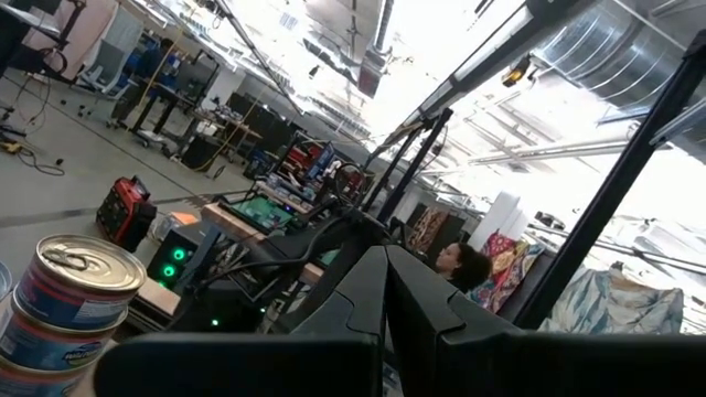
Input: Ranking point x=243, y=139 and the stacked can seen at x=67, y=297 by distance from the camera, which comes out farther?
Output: Point x=243, y=139.
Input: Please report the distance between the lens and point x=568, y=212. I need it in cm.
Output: 400 cm.
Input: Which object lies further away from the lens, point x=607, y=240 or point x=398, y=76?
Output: Point x=398, y=76.
